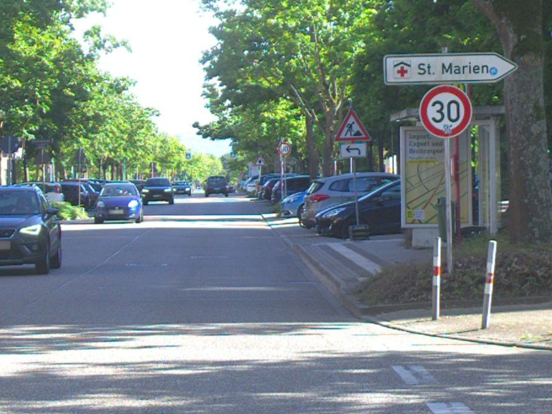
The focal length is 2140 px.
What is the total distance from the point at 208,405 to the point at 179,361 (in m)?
3.56

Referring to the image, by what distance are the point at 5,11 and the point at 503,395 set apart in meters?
52.7

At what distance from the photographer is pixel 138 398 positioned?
47.9 feet

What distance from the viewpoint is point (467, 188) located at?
130 ft

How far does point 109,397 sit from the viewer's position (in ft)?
47.9

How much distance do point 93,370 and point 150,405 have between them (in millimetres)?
2896

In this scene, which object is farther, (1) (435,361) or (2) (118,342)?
(2) (118,342)

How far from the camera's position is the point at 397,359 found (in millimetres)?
17670

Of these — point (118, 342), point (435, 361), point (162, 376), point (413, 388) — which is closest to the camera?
point (413, 388)

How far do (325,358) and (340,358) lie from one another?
12 centimetres

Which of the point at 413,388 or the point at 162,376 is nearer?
the point at 413,388

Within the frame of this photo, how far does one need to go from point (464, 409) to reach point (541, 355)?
188 inches

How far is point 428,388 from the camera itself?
15114 millimetres

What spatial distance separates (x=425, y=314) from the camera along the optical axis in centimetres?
2336

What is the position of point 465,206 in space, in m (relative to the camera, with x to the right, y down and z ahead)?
(3.07, -0.01, 34.75)

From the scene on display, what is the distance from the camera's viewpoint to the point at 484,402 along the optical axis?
14.0 metres

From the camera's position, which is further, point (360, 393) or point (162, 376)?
point (162, 376)

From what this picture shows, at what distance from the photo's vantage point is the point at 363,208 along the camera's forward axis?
4878 centimetres

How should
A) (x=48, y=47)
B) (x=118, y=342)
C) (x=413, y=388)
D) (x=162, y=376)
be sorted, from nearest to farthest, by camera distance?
1. (x=413, y=388)
2. (x=162, y=376)
3. (x=118, y=342)
4. (x=48, y=47)

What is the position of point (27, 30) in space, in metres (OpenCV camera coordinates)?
(-7.97, -5.63, 68.56)

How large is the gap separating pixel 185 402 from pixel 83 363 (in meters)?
3.52

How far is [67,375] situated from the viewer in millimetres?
16355

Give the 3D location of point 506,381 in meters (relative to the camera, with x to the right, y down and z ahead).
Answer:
(1.68, 1.27, 15.64)
